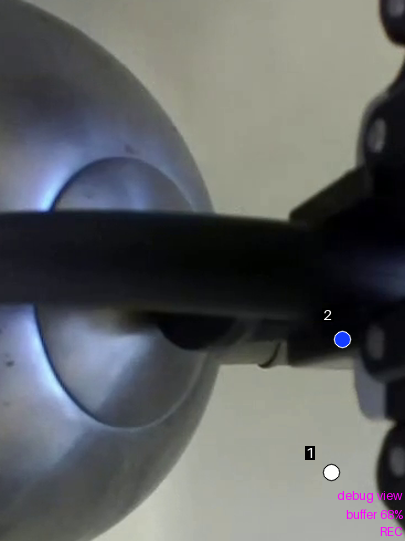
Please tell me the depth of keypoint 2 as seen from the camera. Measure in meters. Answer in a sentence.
It's about 0.142 m away.

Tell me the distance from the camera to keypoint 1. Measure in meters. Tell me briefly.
About 0.373 m from the camera.

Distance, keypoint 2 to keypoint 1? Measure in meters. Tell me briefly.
Roughly 0.248 m.

